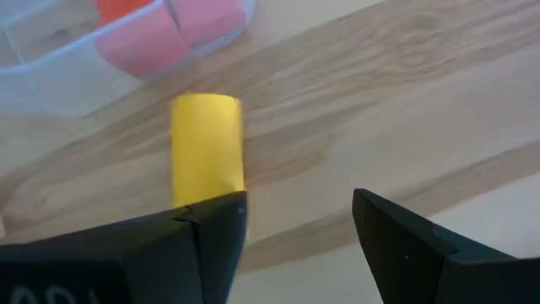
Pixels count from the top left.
Operator: The yellow block at pixel (208, 149): offset from the fingertips, in the hand frame?
Options: right by 36 millimeters, up by 19 millimeters, forward by 8 millimeters | left by 36 millimeters, up by 19 millimeters, forward by 8 millimeters
Robot: left by 36 millimeters, up by 19 millimeters, forward by 8 millimeters
